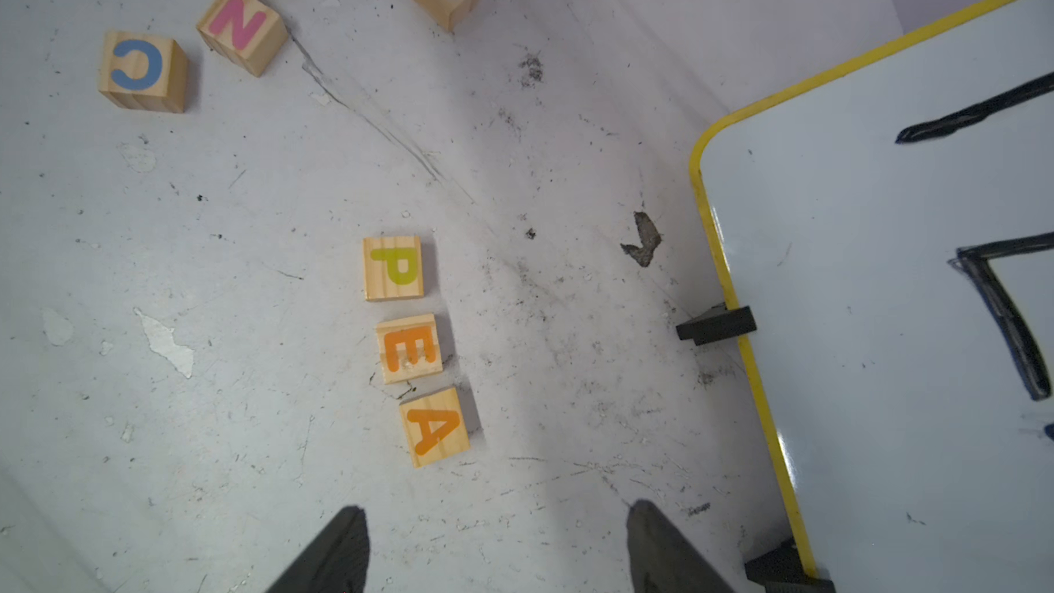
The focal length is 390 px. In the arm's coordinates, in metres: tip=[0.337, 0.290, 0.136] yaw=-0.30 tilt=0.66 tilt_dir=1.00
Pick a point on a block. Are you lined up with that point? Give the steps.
Block: at (144, 63)
Where the gripper would land if it went straight down: (453, 448)
Offset right in the image ≈ -0.157 m
Offset up in the image ≈ 0.172 m
Image right, in the arm's axes = (cos(yaw), sin(yaw)) = (cos(-0.30), sin(-0.30)) = (0.955, -0.296)
Image up, in the arm's axes = (-sin(yaw), cos(yaw)) = (0.296, 0.955)
Move = offset right * image right + offset up * image up = -0.157 * (0.955, -0.296) + 0.172 * (0.296, 0.955) = (-0.099, 0.211) m
Goal = tip + move = (0.337, 0.290) + (-0.099, 0.211) = (0.238, 0.501) m
Distance to move = sqrt((-0.099)^2 + 0.211^2) = 0.233 m
Lined up (within 0.02 m)? 0.233 >= 0.02, so no
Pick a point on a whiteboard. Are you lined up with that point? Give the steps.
Whiteboard: at (910, 421)
Where the gripper would land if it went straight down: (453, 448)
Offset right in the image ≈ 0.216 m
Offset up in the image ≈ 0.015 m
Image right, in the arm's axes = (cos(yaw), sin(yaw)) = (cos(-0.30), sin(-0.30)) = (0.955, -0.296)
Image up, in the arm's axes = (-sin(yaw), cos(yaw)) = (0.296, 0.955)
Move = offset right * image right + offset up * image up = 0.216 * (0.955, -0.296) + 0.015 * (0.296, 0.955) = (0.211, -0.050) m
Goal = tip + move = (0.337, 0.290) + (0.211, -0.050) = (0.548, 0.240) m
Distance to move = sqrt(0.211^2 + (-0.050)^2) = 0.217 m
Lined up (within 0.02 m)? 0.217 >= 0.02, so no
